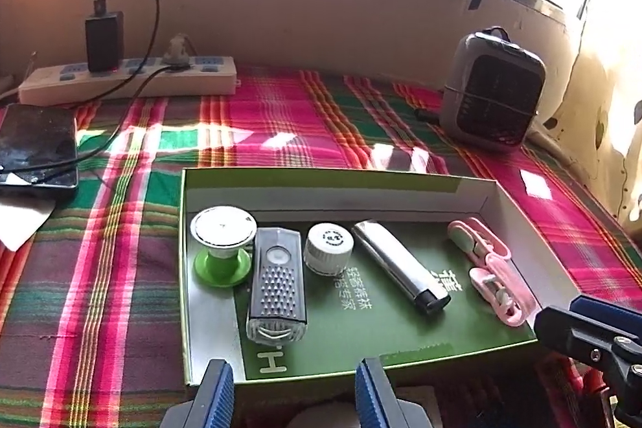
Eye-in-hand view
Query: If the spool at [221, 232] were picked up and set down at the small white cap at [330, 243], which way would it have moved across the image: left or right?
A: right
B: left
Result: A
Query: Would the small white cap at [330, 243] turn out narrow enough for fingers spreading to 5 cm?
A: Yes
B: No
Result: A
